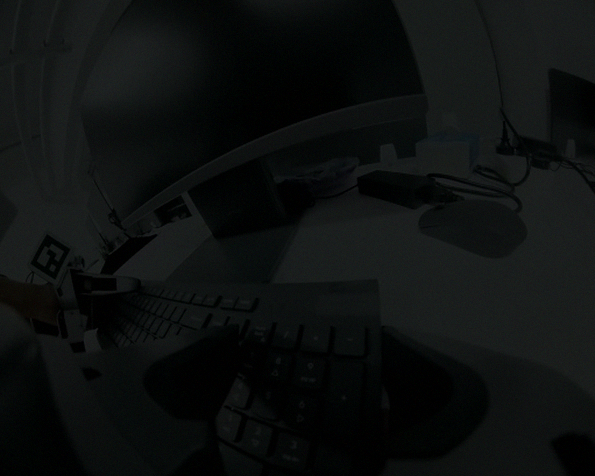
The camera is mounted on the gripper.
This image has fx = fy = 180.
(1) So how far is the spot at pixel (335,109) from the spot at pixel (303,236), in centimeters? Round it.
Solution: roughly 16 cm
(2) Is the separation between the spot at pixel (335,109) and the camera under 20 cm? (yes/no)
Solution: Yes.
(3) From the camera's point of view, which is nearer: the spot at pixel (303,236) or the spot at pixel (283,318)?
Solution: The spot at pixel (283,318).
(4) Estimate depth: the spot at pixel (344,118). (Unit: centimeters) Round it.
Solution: It's about 12 cm away.
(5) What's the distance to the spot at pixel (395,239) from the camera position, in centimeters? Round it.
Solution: About 18 cm.
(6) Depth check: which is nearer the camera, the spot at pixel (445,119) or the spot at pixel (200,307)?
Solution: The spot at pixel (200,307), by the look of it.
